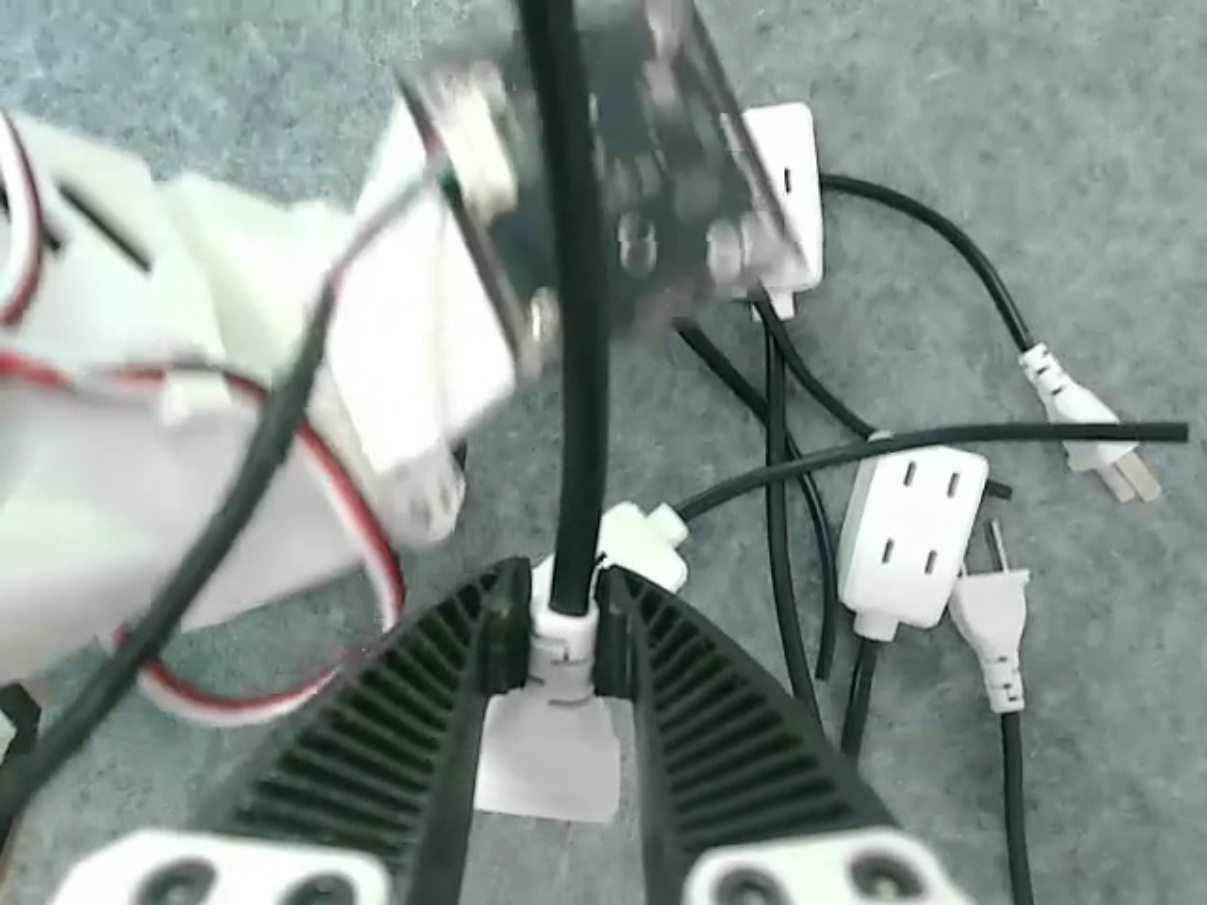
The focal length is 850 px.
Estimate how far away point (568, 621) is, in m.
0.125
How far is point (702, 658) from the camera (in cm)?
10.8
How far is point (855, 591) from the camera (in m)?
0.233
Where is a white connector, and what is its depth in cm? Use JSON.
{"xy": [987, 602], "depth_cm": 24.0}
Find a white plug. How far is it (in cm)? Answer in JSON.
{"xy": [915, 500], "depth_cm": 23.0}
